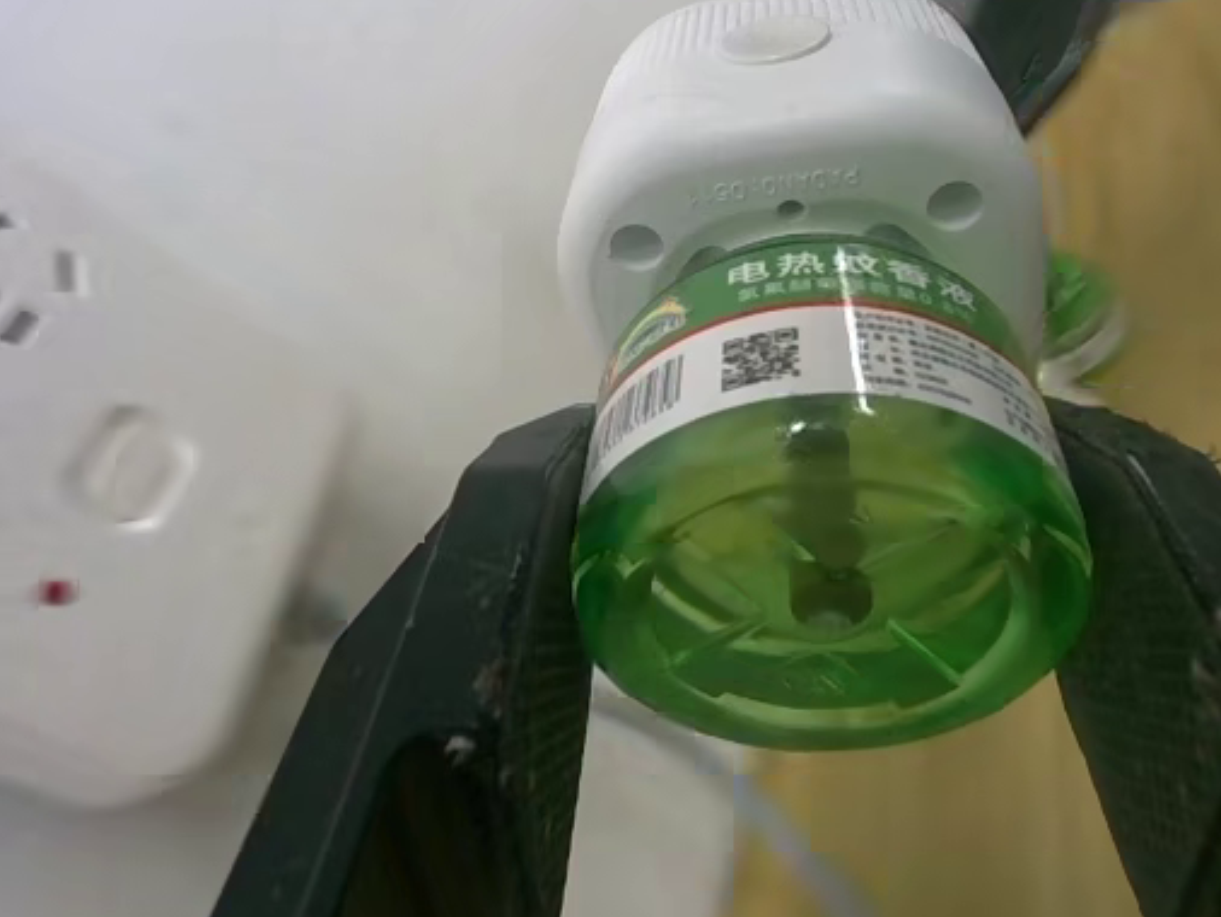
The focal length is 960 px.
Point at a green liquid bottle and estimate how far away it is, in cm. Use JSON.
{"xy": [833, 544], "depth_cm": 7.1}
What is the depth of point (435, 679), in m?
0.060
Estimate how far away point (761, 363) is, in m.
0.070
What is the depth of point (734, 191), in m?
0.092
